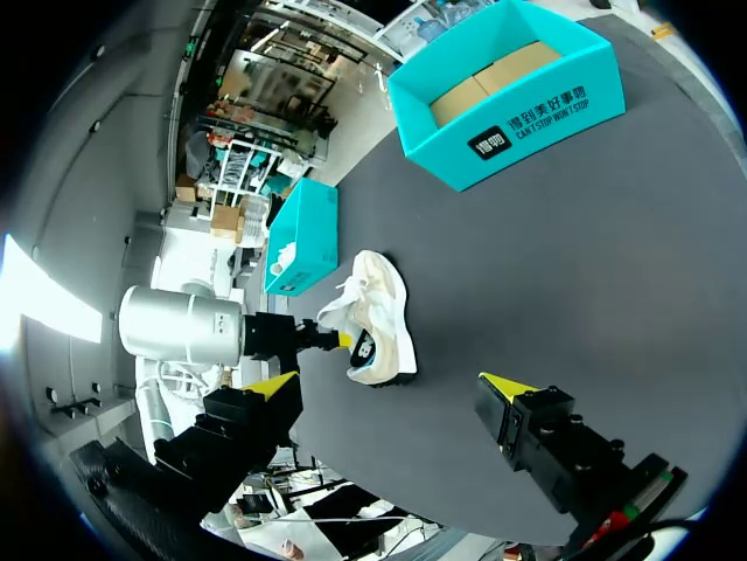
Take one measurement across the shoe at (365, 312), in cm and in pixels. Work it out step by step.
Actual span ≈ 21.1 cm
Edge pixels: (348, 277), (397, 376)
Span in pixels = √((397 − 348)² + (376 − 277)²) = 110 px
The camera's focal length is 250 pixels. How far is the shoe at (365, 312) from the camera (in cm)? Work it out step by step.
Distance = focal length × actual span / span in pixels = 250 × 21.1 / 110 = 48.0 cm
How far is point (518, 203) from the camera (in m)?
0.328
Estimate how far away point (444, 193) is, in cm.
44.5
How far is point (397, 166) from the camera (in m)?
0.564
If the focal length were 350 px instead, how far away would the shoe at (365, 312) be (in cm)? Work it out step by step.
Distance = focal length × actual span / span in pixels = 350 × 21.1 / 110 = 67.1 cm
